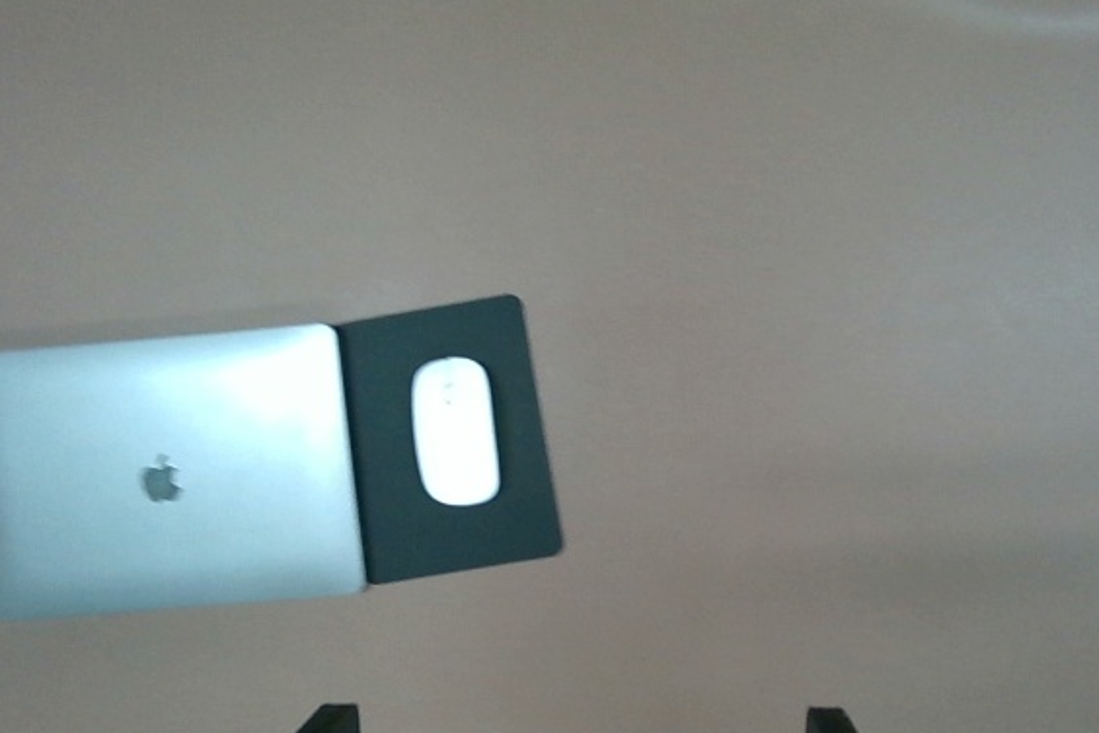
how wide would u say the white mouse is

I'd say 6.3 centimetres.

Please, the length of the white mouse?

About 11.7 centimetres, I think.

what is distance of the white mouse to the camera

58.4 centimetres from the camera.

